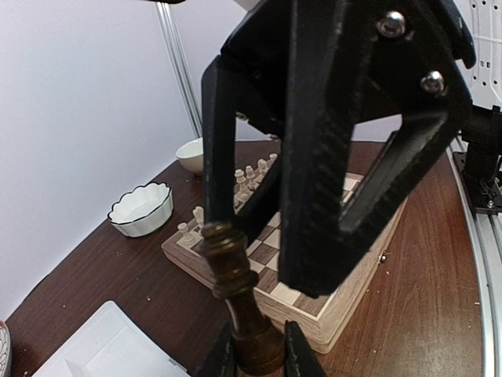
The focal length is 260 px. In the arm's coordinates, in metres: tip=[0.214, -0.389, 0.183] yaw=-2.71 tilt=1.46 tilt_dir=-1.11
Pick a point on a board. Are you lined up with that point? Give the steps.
Board: at (323, 317)
Where the gripper would land if lowered straight down: (261, 333)
Error right in the picture ≈ 0.031 m
Error up in the picture ≈ 0.090 m
Picture right, in the arm's axes = (cos(yaw), sin(yaw)) = (cos(-2.71), sin(-2.71)) = (-0.908, -0.418)
Picture up, in the arm's axes = (-sin(yaw), cos(yaw)) = (0.418, -0.908)
Move = error right × picture right + error up × picture up = 0.031 × (-0.908, -0.418) + 0.090 × (0.418, -0.908) = (0.009, -0.095) m
New position = tip + move = (0.214, -0.389) + (0.009, -0.095) = (0.223, -0.484) m
Length of the move = √(0.009² + (-0.095)²) = 0.095 m
Lined up (within 0.02 m)? 0.095 ≥ 0.02, so no
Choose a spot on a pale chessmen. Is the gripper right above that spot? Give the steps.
Pale chessmen: at (187, 239)
Where the gripper would land if lowered straight down: (261, 333)
Error right in the picture ≈ -0.141 m
Error up in the picture ≈ 0.236 m
Picture right, in the arm's axes = (cos(yaw), sin(yaw)) = (cos(-2.71), sin(-2.71)) = (-0.908, -0.418)
Picture up, in the arm's axes = (-sin(yaw), cos(yaw)) = (0.418, -0.908)
Move = error right × picture right + error up × picture up = -0.141 × (-0.908, -0.418) + 0.236 × (0.418, -0.908) = (0.227, -0.155) m
New position = tip + move = (0.214, -0.389) + (0.227, -0.155) = (0.441, -0.544) m
Length of the move = √(0.227² + (-0.155)²) = 0.275 m
Lined up (within 0.02 m)? 0.275 ≥ 0.02, so no
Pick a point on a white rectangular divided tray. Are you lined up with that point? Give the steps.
White rectangular divided tray: at (108, 347)
Where the gripper would land if lowered straight down: (261, 333)
Error right in the picture ≈ -0.237 m
Error up in the picture ≈ 0.072 m (measured in the arm's xy plane; from this camera angle, the point appears below the landing spot)
Picture right, in the arm's axes = (cos(yaw), sin(yaw)) = (cos(-2.71), sin(-2.71)) = (-0.908, -0.418)
Picture up, in the arm's axes = (-sin(yaw), cos(yaw)) = (0.418, -0.908)
Move = error right × picture right + error up × picture up = -0.237 × (-0.908, -0.418) + 0.072 × (0.418, -0.908) = (0.245, 0.034) m
New position = tip + move = (0.214, -0.389) + (0.245, 0.034) = (0.459, -0.355) m
Length of the move = √(0.245² + 0.034²) = 0.247 m
Lined up (within 0.02 m)? 0.247 ≥ 0.02, so no
